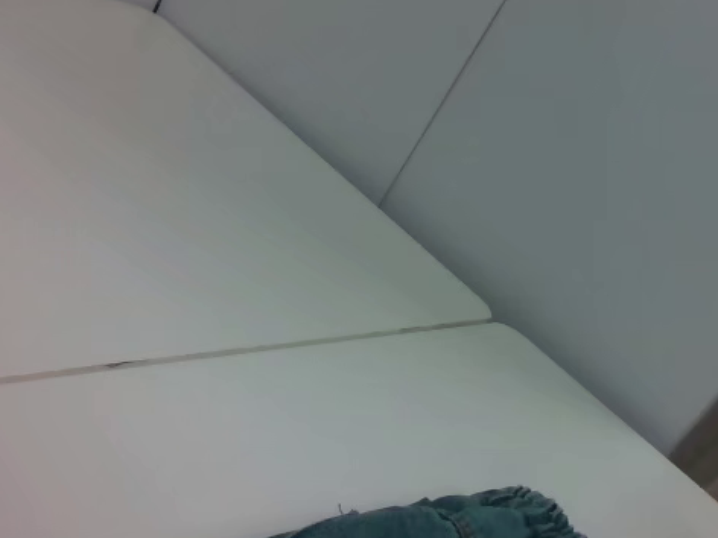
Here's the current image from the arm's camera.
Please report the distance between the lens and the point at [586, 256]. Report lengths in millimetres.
856 mm

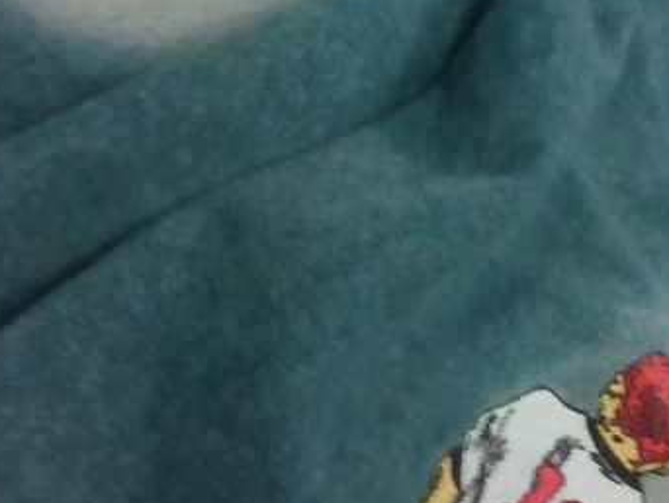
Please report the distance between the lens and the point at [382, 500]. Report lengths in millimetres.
232 mm

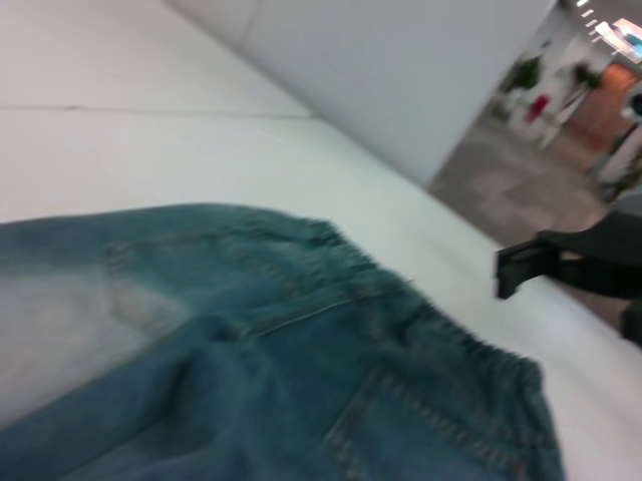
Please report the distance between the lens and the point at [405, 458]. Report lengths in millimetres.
370 mm

